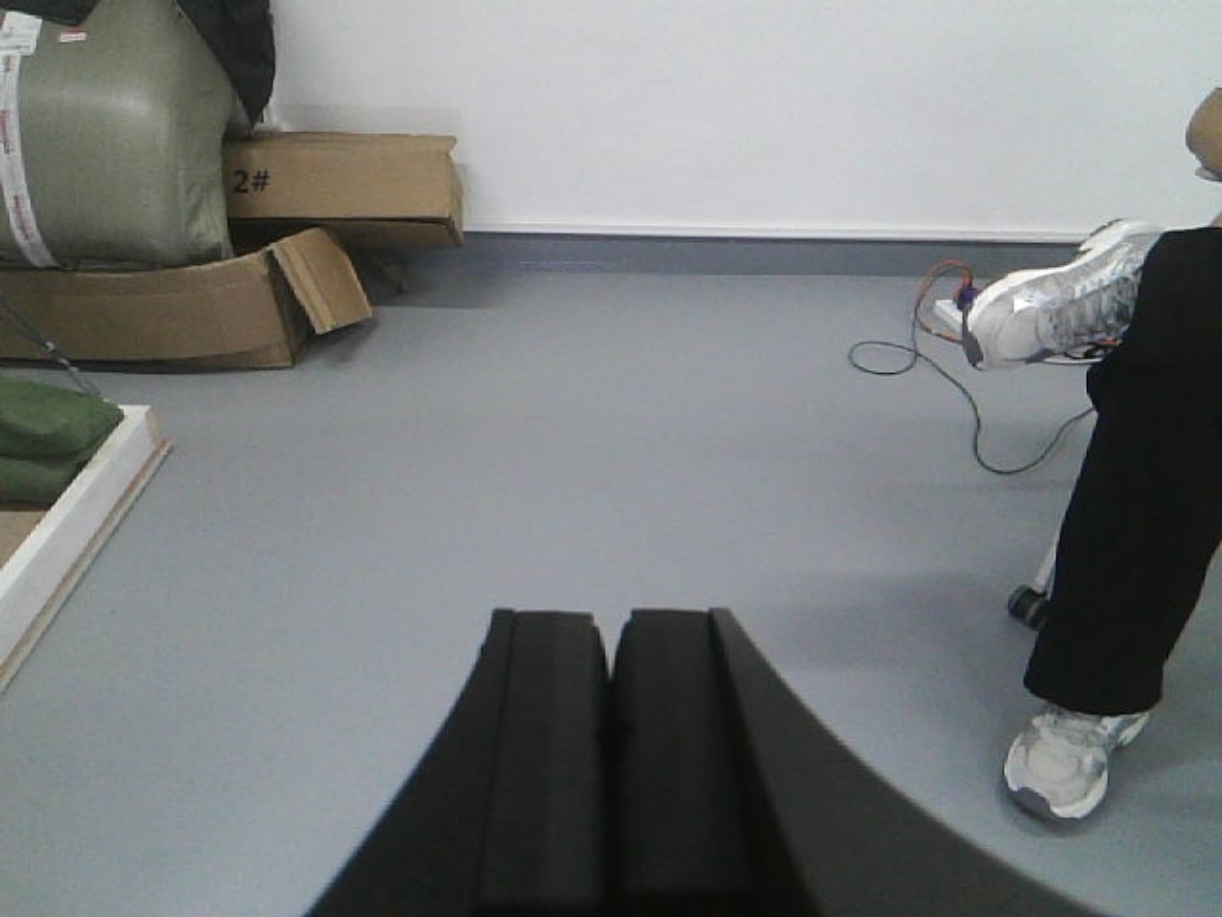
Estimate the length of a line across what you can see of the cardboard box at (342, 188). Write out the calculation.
True span ≈ 25.3 cm
Opposite edges: (341, 237), (344, 133)
Span in the image = √((344 - 341)² + (237 - 133)²) = 104 px
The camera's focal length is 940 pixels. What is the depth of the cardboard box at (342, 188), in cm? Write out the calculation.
Depth = focal length × true span / span in the image = 940 × 25.3 / 104 = 228.7 cm
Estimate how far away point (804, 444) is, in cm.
186.6
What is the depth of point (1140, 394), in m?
1.03
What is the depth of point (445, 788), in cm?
9.0
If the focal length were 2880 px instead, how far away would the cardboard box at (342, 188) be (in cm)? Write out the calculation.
Depth = focal length × true span / span in the image = 2880 × 25.3 / 104 = 700.6 cm
